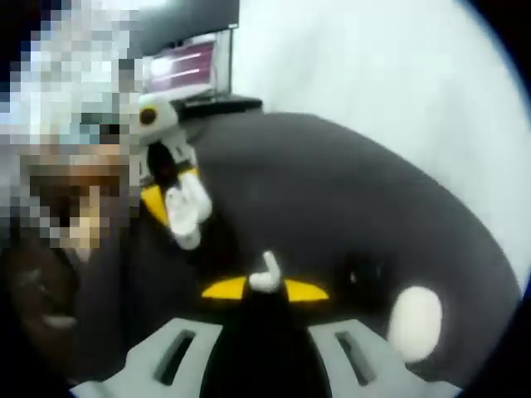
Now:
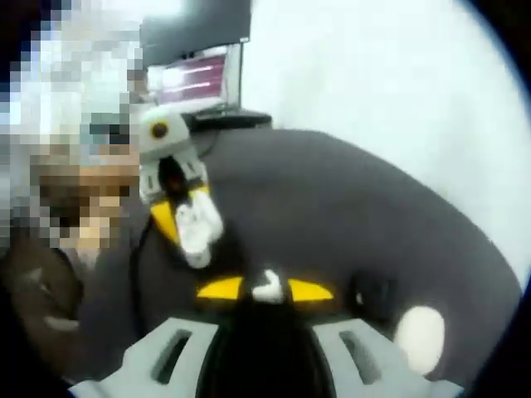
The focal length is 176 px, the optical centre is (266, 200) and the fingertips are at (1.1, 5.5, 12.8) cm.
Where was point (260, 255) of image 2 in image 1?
[252, 237]
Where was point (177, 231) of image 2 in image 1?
[167, 214]
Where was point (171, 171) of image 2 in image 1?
[160, 158]
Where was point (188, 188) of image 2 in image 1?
[178, 172]
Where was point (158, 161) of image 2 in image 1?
[147, 147]
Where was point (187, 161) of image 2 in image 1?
[176, 145]
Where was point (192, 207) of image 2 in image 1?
[181, 190]
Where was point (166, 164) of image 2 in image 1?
[155, 150]
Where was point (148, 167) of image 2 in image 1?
[138, 153]
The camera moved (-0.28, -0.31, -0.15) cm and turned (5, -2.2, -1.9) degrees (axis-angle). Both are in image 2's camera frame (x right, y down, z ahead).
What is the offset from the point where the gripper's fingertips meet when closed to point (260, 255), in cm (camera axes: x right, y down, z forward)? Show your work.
Match in image 1: (252, 237)
Lens distortion: small
Corrected for the turn = (252, 237) rotated by (-5, 2.2, 1.9) degrees = (257, 253)
Parallax in x = 257 − 260 = -3 px, too small to triangulate
Depth ≈ 15.8 cm
Right of the camera ≈ -0.6 cm
Down from the camera ≈ 5.1 cm
From the fingertips = (right, down, depth) − fingertips = (-0.6, 5.1, 15.8) − (1.1, 5.5, 12.8) = (-1.7, -0.4, 3.0) cm
Would closing now pinch that exact spot? no
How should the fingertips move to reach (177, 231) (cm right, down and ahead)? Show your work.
Match in image 1: (167, 214)
Lens distortion: too large to triangulate
Depth ≈ 14.6 cm
Right of the camera ≈ -8.1 cm
Down from the camera ≈ 2.9 cm
From the fingertips = (right, down, depth) − fingertips = (-8.1, 2.9, 14.6) − (1.1, 5.5, 12.8) = (-9.2, -2.6, 1.8) cm
Would closing now pinch that exact spot? no
